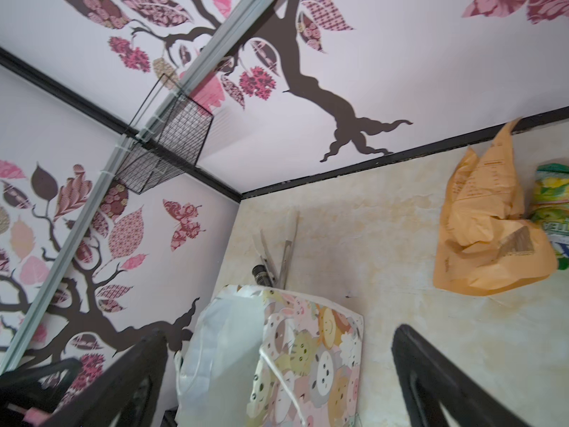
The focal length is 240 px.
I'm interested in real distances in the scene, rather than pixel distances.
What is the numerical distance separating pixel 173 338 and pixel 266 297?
701mm

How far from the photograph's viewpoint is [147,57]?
1.660ft

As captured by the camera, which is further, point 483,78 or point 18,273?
point 18,273

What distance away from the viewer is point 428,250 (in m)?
0.442

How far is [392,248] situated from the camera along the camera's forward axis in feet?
1.600

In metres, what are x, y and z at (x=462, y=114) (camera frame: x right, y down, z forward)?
(0.346, -0.183, 0.467)

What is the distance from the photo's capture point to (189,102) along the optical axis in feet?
1.805

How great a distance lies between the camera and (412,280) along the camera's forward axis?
1.449 ft

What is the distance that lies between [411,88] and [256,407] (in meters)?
0.531

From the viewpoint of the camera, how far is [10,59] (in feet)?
1.865

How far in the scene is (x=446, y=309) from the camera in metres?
0.393

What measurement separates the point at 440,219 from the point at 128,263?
0.844 metres

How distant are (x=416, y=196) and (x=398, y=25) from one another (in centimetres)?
28.8

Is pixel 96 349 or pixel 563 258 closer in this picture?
pixel 563 258

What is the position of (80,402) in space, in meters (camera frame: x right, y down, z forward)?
(-0.052, 0.045, 0.062)

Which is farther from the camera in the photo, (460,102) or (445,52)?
(460,102)

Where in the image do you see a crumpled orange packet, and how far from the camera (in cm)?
[479,228], 34.9 cm

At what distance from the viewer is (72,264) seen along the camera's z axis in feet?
2.146
